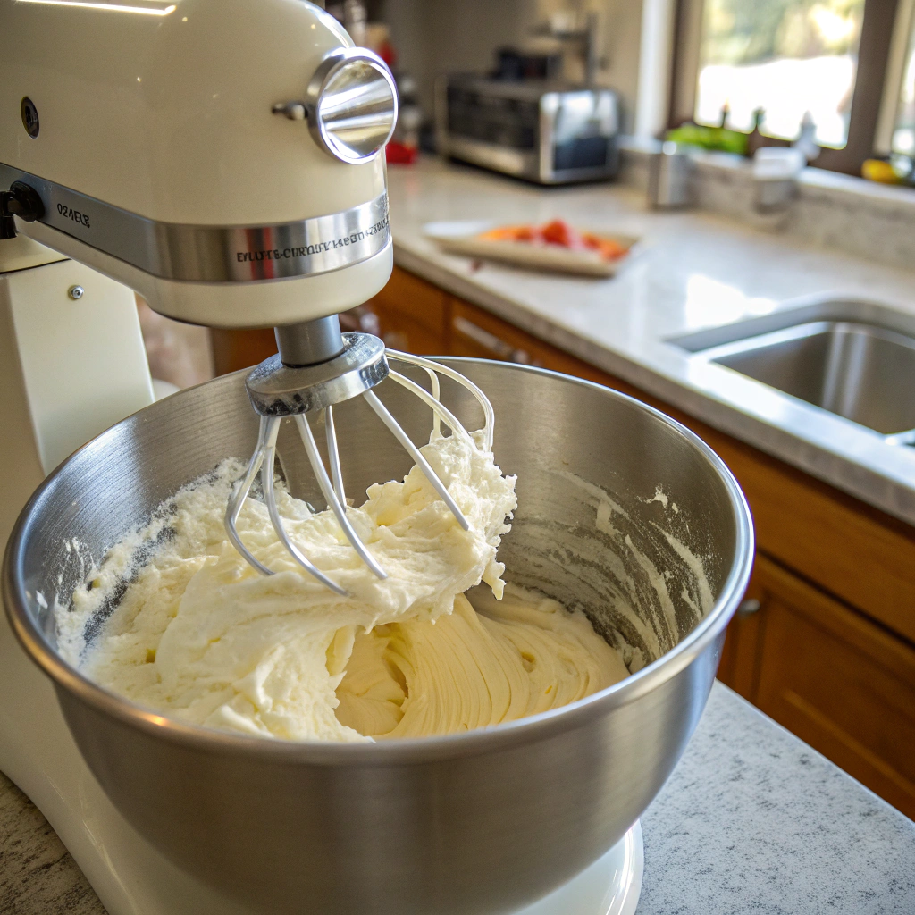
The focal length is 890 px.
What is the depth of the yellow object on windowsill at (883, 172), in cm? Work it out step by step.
Opposite edges: (861, 168), (901, 177)
Real span ≈ 7.8 cm
Span in the image = √((901 − 861)² + (177 − 168)²) = 41 px
Distance from the camera = focal length × real span / span in the image = 890 × 7.8 / 41 = 169.3 cm
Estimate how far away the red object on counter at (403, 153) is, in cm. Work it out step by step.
Opposite edges: (385, 151), (418, 151)
Real span ≈ 9.0 cm
Span in the image = 418 − 385 = 33 px
Distance from the camera = focal length × real span / span in the image = 890 × 9.0 / 33 = 242.7 cm
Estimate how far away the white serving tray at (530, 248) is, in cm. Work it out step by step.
Opposite edges: (425, 225), (627, 255)
Real span ≈ 36.3 cm
Span in the image = √((627 − 425)² + (255 − 225)²) = 204 px
Distance from the camera = focal length × real span / span in the image = 890 × 36.3 / 204 = 158.4 cm
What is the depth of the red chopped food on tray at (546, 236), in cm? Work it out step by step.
Opposite edges: (490, 229), (627, 251)
Real span ≈ 25.2 cm
Span in the image = √((627 − 490)² + (251 − 229)²) = 139 px
Distance from the camera = focal length × real span / span in the image = 890 × 25.2 / 139 = 161.4 cm
